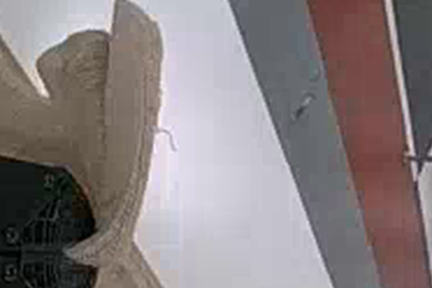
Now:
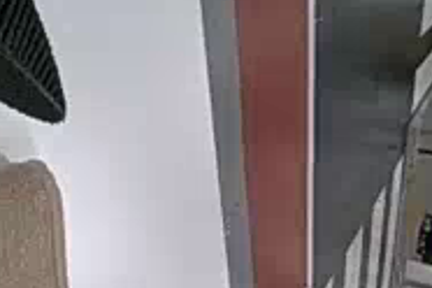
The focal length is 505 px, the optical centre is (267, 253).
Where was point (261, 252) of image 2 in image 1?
[349, 119]
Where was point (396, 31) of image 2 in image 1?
out of view
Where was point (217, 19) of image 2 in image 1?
out of view
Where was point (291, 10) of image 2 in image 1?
out of view
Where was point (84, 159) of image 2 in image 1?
out of view
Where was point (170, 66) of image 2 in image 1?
out of view
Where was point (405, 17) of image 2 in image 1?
out of view
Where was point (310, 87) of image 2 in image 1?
out of view
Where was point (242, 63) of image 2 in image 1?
out of view
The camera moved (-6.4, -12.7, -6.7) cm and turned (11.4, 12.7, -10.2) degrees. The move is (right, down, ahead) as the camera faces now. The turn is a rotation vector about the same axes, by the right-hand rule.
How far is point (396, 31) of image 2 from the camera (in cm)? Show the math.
In image 1: out of view, so can't triangulate
Depth ≈ 462.3 cm
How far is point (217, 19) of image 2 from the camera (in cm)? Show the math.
In image 1: out of view, so can't triangulate
Depth ≈ 194.9 cm
